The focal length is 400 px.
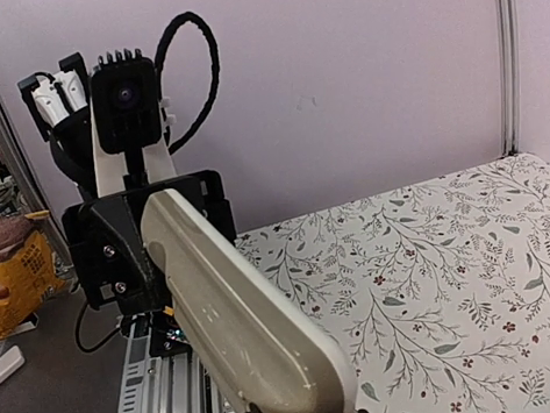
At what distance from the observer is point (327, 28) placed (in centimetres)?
66.4

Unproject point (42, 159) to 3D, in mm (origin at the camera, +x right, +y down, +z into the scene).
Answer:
(-458, -95, 688)

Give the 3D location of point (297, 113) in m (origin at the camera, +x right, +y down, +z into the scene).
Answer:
(0.041, -0.176, 0.737)

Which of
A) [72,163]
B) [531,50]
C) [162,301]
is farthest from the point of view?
[531,50]

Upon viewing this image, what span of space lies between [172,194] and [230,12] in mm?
568

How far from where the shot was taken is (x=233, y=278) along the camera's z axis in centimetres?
11.0

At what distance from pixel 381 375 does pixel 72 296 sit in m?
0.639

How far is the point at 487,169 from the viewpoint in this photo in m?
0.746

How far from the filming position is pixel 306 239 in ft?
2.326

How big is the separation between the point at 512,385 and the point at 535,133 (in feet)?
1.927

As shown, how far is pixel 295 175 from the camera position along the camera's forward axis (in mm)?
798

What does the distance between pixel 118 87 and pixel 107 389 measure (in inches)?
19.68

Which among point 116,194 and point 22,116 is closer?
point 116,194

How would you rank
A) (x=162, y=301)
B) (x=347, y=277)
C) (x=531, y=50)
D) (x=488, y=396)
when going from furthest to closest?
(x=531, y=50) > (x=347, y=277) > (x=488, y=396) > (x=162, y=301)

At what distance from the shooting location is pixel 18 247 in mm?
624

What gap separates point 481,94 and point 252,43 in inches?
19.69

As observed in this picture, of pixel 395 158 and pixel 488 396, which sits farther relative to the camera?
pixel 395 158

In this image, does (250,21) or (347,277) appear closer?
(347,277)

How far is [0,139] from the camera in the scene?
63.1cm

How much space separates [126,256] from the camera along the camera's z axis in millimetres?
170

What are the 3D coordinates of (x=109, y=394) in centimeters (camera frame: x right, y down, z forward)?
(-24.8, 27.4, 50.7)

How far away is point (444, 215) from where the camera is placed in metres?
0.656

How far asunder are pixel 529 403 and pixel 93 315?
2.328 ft
